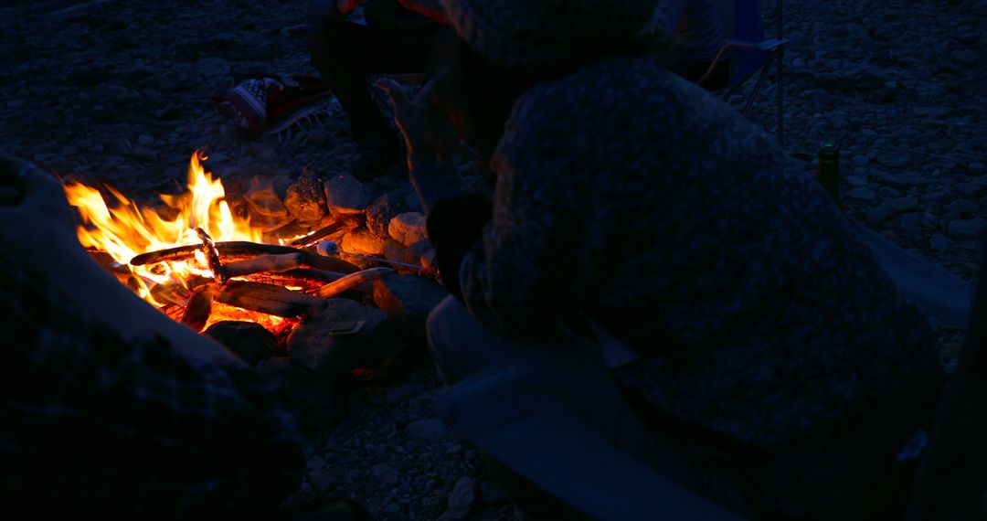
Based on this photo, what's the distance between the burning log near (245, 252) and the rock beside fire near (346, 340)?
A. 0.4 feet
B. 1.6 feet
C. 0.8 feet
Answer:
B
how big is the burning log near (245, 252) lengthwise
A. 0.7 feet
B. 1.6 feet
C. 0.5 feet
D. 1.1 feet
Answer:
B
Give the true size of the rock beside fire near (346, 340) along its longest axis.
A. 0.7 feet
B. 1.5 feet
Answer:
A
